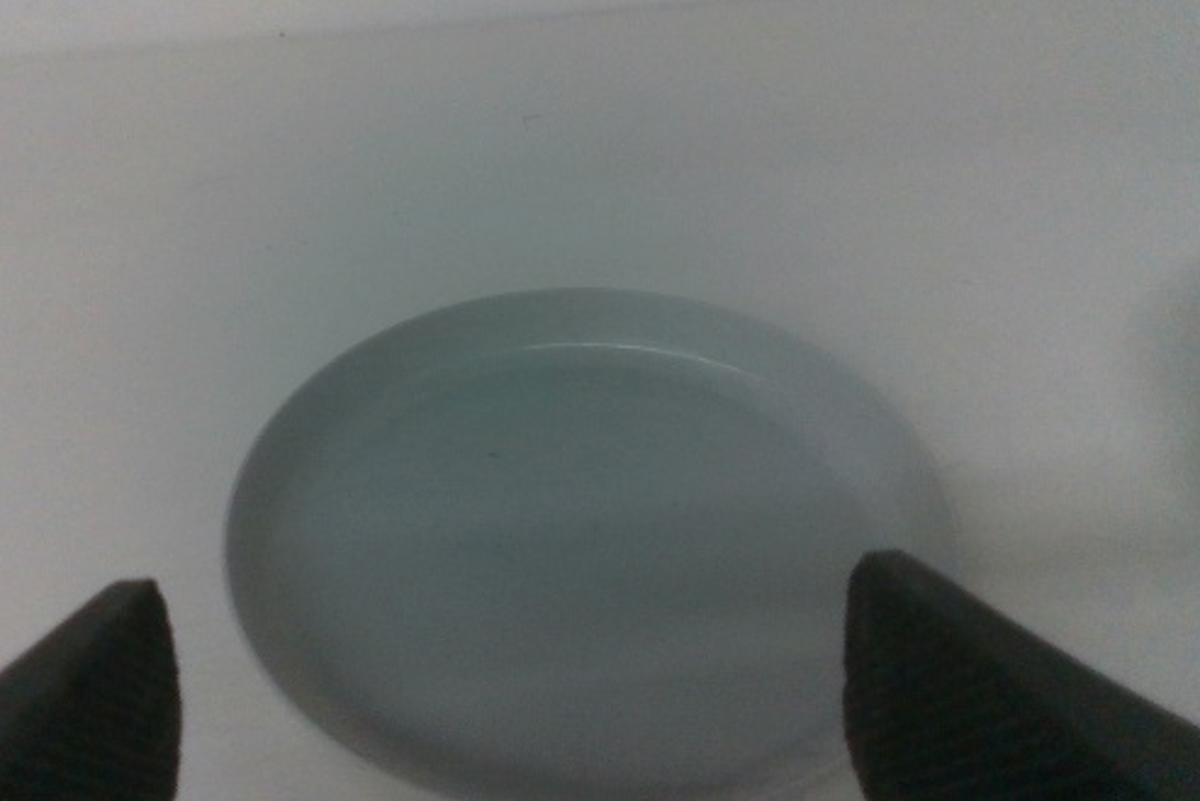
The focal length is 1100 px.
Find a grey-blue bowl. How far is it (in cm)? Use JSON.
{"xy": [585, 531], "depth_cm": 30.5}
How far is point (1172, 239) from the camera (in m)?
0.412
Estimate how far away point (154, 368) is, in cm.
37.6
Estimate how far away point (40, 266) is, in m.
0.429
